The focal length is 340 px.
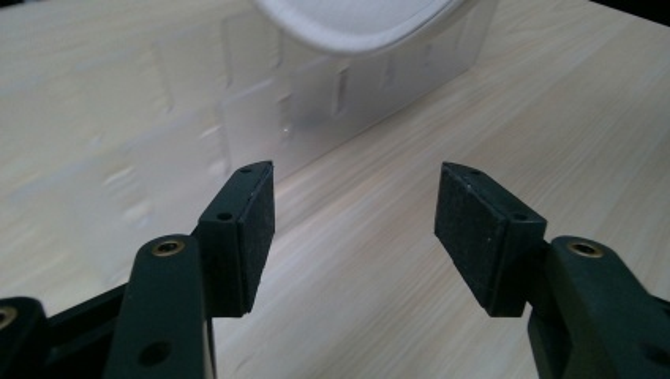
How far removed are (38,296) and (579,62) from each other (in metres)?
0.415

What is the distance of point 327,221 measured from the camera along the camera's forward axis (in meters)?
0.186

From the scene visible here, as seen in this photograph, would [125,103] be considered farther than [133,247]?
Yes

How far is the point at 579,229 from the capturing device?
0.189m

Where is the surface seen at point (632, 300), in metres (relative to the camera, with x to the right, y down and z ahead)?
(0.050, 0.019, 0.057)

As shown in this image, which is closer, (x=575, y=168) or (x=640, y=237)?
(x=640, y=237)

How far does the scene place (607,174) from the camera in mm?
217

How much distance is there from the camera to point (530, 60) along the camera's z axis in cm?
30.1

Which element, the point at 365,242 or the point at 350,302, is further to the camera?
the point at 365,242

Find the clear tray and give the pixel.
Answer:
(332, 95)

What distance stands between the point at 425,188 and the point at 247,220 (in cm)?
14.6

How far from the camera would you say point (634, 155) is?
0.229 meters

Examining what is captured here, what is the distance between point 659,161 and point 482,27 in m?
0.150

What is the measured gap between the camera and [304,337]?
0.148 metres

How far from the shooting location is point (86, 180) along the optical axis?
0.121m

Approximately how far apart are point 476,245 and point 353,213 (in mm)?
106

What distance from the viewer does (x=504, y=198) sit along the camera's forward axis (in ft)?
0.276

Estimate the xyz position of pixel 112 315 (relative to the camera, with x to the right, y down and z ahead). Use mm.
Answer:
(-44, 25, 67)
